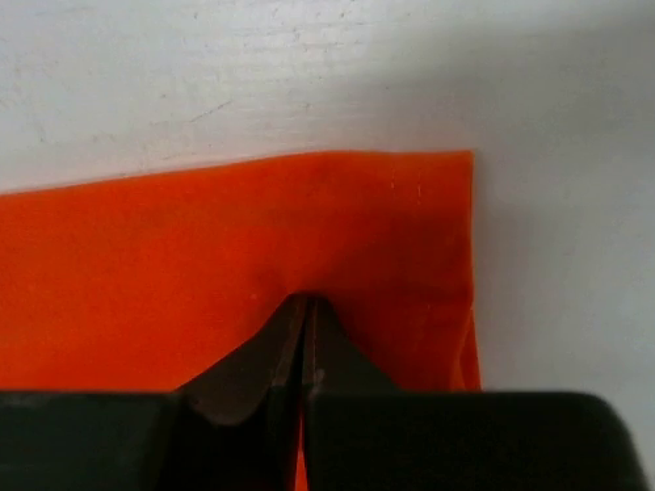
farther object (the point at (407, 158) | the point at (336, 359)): the point at (407, 158)
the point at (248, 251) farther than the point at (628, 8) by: 3.2 centimetres
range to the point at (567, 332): 14.3 centimetres
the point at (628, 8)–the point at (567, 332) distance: 8.3 centimetres
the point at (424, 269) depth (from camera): 13.5 centimetres
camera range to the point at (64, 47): 13.2 centimetres
